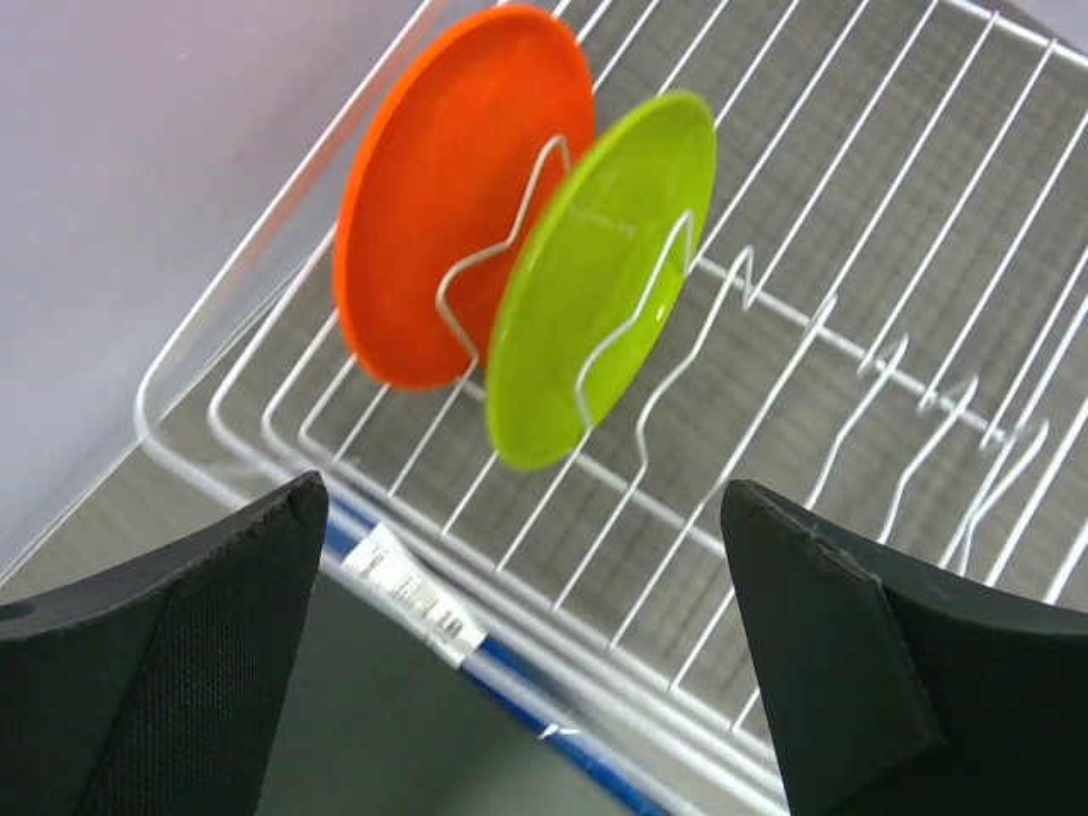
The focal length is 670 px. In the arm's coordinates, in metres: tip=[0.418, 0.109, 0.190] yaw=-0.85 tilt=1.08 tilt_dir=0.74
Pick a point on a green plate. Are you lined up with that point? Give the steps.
Green plate: pixel (587, 259)
Spot straight below the gripper: (541, 523)
Offset right in the image ≈ 0.016 m
Offset up in the image ≈ 0.082 m
Image right, in the arm's axes = (cos(yaw), sin(yaw)) = (cos(-0.85), sin(-0.85)) = (0.660, -0.751)
Image up, in the arm's axes = (-sin(yaw), cos(yaw)) = (0.751, 0.660)
Move = offset right × image right + offset up × image up = 0.016 × (0.660, -0.751) + 0.082 × (0.751, 0.660) = (0.072, 0.042) m
Goal = tip + move = (0.418, 0.109) + (0.072, 0.042) = (0.490, 0.151) m
Distance to move = √(0.072² + 0.042²) = 0.083 m
Lined up (within 0.02 m)? 0.083 ≥ 0.02, so no
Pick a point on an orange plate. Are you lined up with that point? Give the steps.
Orange plate: pixel (454, 140)
Spot straight below the gripper: (541, 523)
Offset right in the image ≈ -0.029 m
Offset up in the image ≈ 0.124 m
Image right, in the arm's axes = (cos(yaw), sin(yaw)) = (cos(-0.85), sin(-0.85)) = (0.660, -0.751)
Image up, in the arm's axes = (-sin(yaw), cos(yaw)) = (0.751, 0.660)
Move = offset right × image right + offset up × image up = -0.029 × (0.660, -0.751) + 0.124 × (0.751, 0.660) = (0.074, 0.104) m
Goal = tip + move = (0.418, 0.109) + (0.074, 0.104) = (0.492, 0.213) m
Distance to move = √(0.074² + 0.104²) = 0.128 m
Lined up (within 0.02 m)? 0.128 ≥ 0.02, so no
